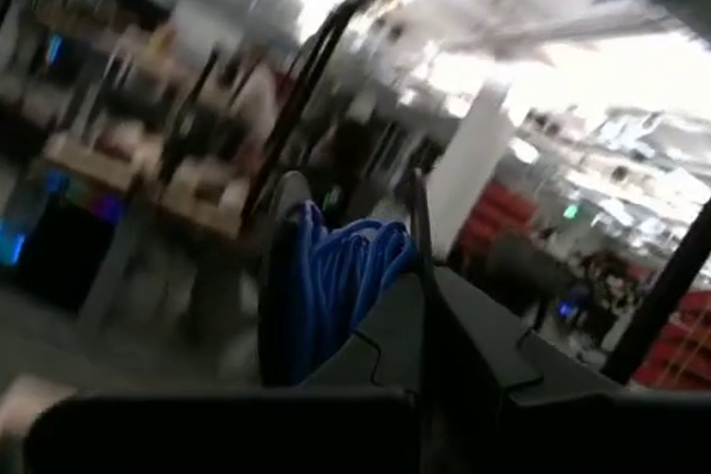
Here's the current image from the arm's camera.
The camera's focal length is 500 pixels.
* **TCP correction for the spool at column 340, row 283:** Left 2 cm; up 0 cm.
